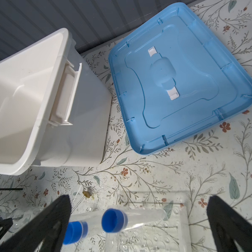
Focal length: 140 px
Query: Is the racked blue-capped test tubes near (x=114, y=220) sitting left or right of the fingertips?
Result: left
